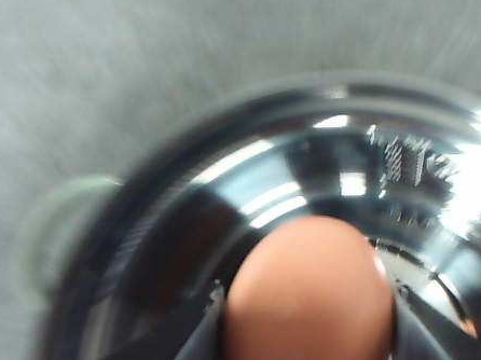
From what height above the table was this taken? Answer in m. approx. 0.314 m
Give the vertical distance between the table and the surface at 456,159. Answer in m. approx. 0.134 m
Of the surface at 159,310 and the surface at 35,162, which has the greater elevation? the surface at 159,310
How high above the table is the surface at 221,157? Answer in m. approx. 0.133 m
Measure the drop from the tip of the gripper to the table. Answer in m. approx. 0.181 m
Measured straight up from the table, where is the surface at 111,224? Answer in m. approx. 0.132 m
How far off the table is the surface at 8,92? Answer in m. approx. 0.000 m
